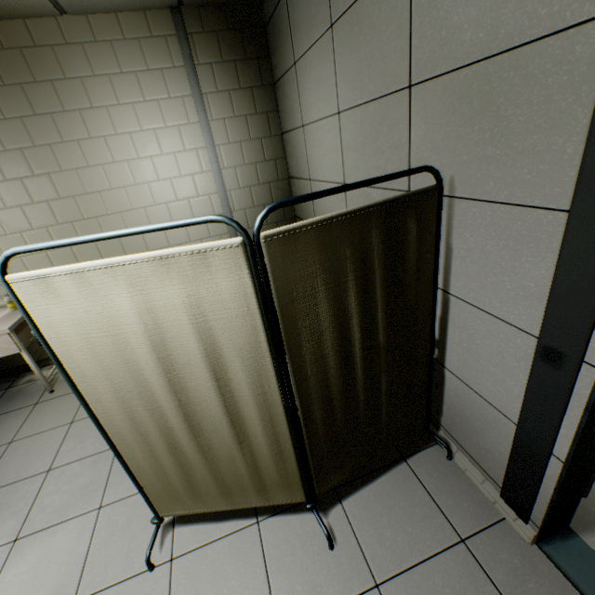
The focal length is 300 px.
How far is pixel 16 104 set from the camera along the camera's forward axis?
2.78 m

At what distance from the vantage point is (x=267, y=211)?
39.2 inches

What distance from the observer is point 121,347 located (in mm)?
1192

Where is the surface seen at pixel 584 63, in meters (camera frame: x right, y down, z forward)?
(0.79, -0.64, 0.82)

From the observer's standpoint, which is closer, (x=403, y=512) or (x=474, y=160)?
(x=474, y=160)

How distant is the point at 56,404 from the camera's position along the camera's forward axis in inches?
120

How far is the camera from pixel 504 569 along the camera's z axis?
1.42 meters

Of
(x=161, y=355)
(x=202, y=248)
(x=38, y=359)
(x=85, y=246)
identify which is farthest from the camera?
(x=38, y=359)

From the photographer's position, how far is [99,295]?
109 centimetres

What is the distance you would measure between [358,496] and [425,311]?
3.93ft

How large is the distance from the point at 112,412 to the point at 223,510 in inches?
40.4

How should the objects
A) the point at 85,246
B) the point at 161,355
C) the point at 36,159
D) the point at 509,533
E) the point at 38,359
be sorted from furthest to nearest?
1. the point at 38,359
2. the point at 85,246
3. the point at 36,159
4. the point at 509,533
5. the point at 161,355

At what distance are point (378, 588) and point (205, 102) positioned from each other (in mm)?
4162

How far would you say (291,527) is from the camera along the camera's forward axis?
172 cm

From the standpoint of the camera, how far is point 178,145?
3.28 meters

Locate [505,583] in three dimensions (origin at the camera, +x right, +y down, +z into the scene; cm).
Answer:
(96, 133, 138)

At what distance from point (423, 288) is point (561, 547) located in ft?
4.62

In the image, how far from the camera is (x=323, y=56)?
2.12 metres

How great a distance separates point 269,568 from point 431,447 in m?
1.22

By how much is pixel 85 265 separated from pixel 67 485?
6.95 feet

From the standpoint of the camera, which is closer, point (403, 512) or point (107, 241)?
point (403, 512)

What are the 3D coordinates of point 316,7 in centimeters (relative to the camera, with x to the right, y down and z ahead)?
(13, -199, 204)

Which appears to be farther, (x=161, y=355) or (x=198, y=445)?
(x=198, y=445)
